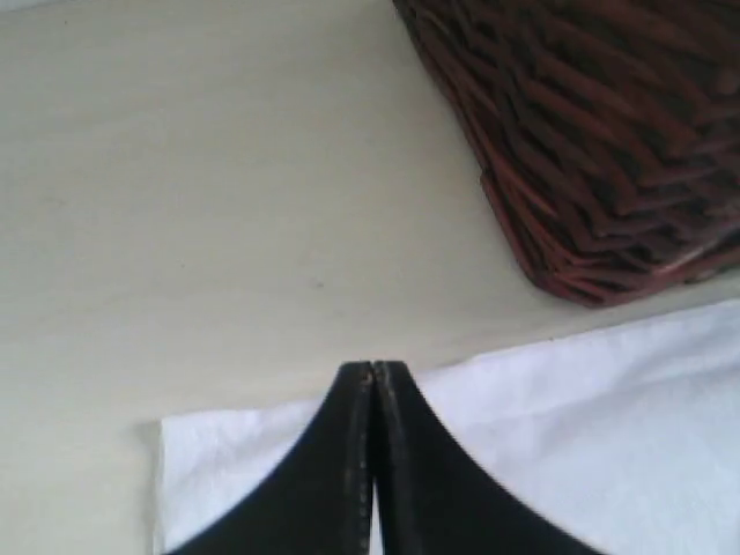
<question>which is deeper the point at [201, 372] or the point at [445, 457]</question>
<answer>The point at [201, 372].</answer>
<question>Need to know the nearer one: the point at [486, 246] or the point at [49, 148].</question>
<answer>The point at [486, 246].</answer>
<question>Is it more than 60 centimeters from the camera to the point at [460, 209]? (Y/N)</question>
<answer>N.</answer>
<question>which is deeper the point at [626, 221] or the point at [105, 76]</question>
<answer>The point at [105, 76].</answer>
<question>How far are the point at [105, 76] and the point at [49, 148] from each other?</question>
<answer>5.3 centimeters.</answer>
